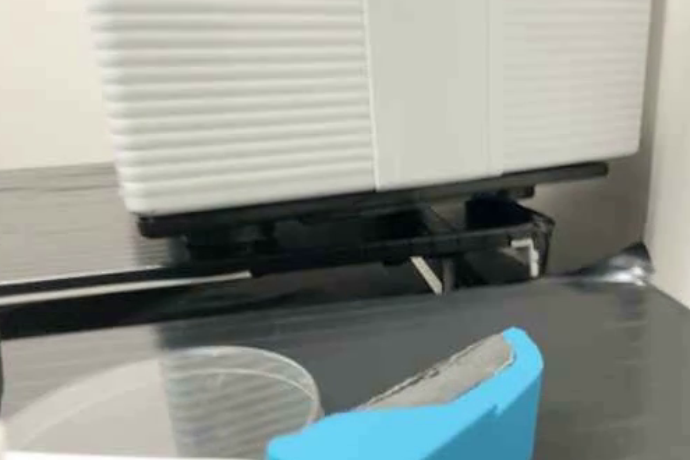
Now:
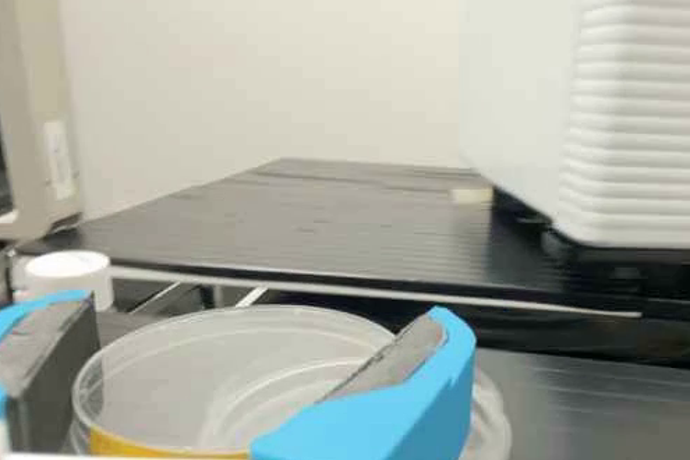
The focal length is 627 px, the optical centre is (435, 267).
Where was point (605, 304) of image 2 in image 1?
[219, 270]
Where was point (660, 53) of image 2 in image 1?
[153, 21]
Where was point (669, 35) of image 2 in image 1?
[157, 3]
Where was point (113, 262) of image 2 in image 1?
out of view
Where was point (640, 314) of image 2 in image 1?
[251, 272]
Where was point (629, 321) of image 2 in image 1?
[246, 282]
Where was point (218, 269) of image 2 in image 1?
out of view
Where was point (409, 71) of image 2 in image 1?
[82, 60]
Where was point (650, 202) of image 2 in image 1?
[192, 166]
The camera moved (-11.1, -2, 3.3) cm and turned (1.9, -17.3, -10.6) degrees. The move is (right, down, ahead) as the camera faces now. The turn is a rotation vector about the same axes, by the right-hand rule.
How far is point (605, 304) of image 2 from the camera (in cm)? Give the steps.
Same point in image 1: (219, 270)
Lens distortion: small
With the camera's turn undone = (219, 270) rotated by (-1.9, 17.3, 10.6) degrees = (416, 269)
Disparity in x = 416 - 605 = -189 px
Pixels from centre = 416 - 435 = -19 px
Depth = (focal length × move right - pixels from centre × move ahead) / disparity = (627 × (-11.1) - (-19) × 3.3) / (-189) = (-6959.7 - (-62.7)) / (-189) = -6897 / (-189) = 36.5 cm
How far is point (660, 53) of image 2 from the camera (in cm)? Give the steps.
Same point in image 1: (153, 21)
Lens distortion: small
With the camera's turn undone = (153, 21) rotated by (-1.9, 17.3, 10.6) degrees = (403, 34)
Disparity in x = 403 - 660 = -257 px
Pixels from centre = 403 - 435 = -32 px
Depth = (focal length × move right - pixels from centre × move ahead) / disparity = (627 × (-11.1) - (-32) × 3.3) / (-257) = (-6959.7 - (-105.6)) / (-257) = -6854.1 / (-257) = 26.7 cm
